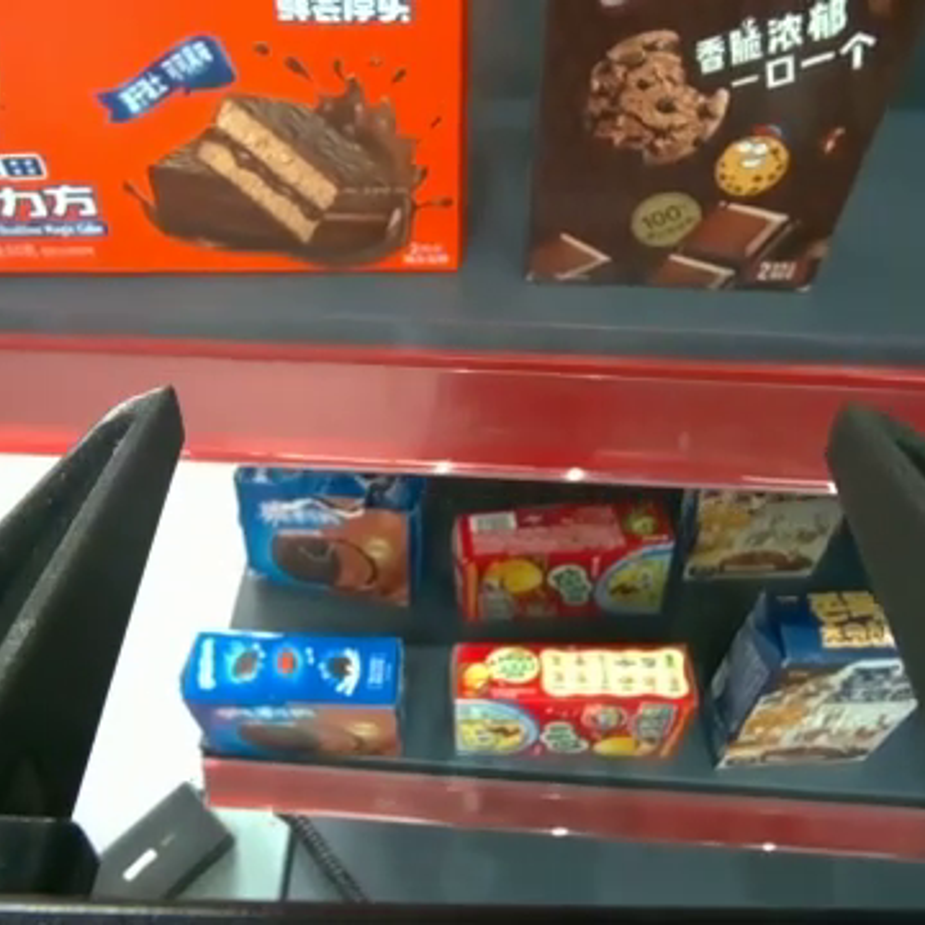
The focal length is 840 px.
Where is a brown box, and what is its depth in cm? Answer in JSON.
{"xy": [713, 101], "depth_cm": 20.7}
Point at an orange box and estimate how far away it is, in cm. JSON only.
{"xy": [109, 137], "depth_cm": 22.8}
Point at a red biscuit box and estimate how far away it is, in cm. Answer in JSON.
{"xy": [548, 697], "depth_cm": 51.3}
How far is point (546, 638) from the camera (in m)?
0.623
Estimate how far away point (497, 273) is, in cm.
26.1
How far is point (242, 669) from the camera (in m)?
0.523
